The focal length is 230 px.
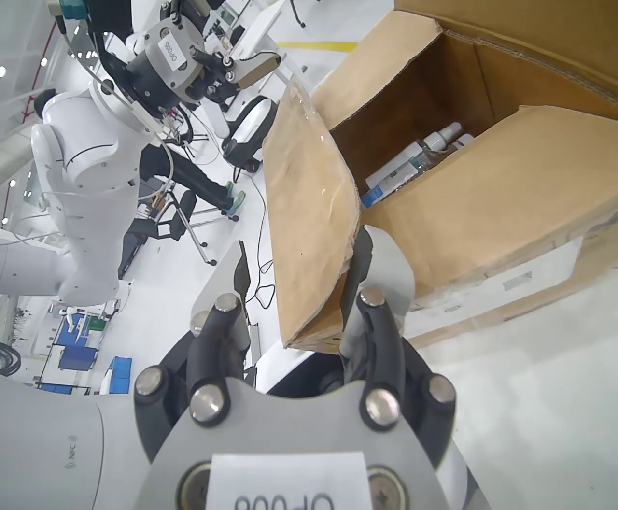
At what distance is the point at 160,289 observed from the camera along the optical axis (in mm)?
3190

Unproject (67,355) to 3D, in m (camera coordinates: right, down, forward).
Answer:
(-4.149, 1.966, 3.848)

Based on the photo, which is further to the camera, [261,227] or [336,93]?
[261,227]

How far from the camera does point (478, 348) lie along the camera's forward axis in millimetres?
214

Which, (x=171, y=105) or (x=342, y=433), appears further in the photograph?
(x=171, y=105)

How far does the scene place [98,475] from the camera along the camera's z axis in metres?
0.245

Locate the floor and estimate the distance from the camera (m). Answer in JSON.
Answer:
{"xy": [263, 285], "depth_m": 1.554}

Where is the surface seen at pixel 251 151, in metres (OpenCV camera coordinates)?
(-0.453, -0.867, 2.124)

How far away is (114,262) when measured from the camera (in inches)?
15.25

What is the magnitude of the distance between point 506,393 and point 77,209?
1.672ft

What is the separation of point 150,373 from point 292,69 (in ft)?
7.548

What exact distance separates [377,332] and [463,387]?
0.224 meters

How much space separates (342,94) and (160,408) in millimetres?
296

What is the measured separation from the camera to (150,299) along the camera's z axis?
3.333m

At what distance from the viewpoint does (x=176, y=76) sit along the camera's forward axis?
223 millimetres

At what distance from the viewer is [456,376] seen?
0.719 ft

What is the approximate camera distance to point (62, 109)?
0.236 metres

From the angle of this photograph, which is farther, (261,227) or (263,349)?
(261,227)
